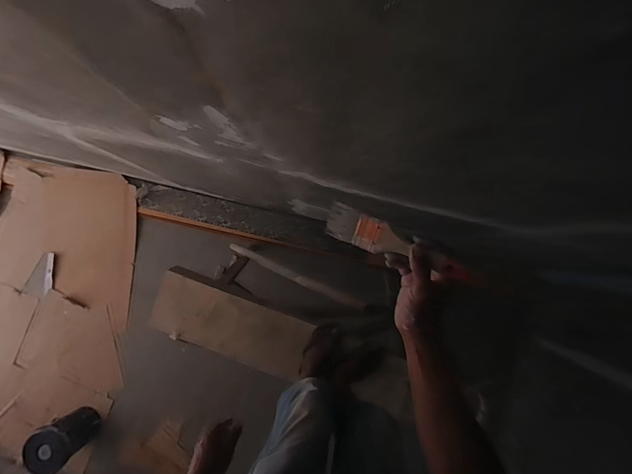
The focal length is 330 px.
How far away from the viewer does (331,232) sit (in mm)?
464

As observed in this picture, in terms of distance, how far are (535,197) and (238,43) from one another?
22.67 inches

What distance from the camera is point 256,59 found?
0.425m

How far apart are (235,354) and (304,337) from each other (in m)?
0.281

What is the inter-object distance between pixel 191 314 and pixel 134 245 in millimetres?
1592

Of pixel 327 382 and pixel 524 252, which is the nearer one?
pixel 524 252

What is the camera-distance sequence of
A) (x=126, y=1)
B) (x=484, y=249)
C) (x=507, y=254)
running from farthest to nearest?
(x=484, y=249), (x=507, y=254), (x=126, y=1)

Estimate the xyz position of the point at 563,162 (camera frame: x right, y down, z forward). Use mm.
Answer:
(350, -105, 469)

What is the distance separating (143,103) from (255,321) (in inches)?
34.37

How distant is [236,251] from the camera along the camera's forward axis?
2.232 meters

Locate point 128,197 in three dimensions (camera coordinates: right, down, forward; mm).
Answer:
(-1409, -298, 2480)

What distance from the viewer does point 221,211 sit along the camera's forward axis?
251.9 cm

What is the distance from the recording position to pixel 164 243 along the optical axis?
2.644 metres

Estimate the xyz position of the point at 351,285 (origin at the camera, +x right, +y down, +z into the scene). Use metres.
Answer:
(0.221, 0.304, 2.053)

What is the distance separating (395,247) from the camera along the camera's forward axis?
0.424 metres

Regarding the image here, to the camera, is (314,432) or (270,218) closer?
(314,432)

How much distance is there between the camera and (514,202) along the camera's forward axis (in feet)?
2.318

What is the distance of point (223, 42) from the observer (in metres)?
0.401

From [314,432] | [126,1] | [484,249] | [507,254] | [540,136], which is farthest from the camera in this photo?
[484,249]

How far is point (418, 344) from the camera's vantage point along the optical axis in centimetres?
41.7

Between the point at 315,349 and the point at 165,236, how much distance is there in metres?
1.867

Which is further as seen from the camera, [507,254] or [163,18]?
[507,254]

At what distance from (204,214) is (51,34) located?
2.129 meters
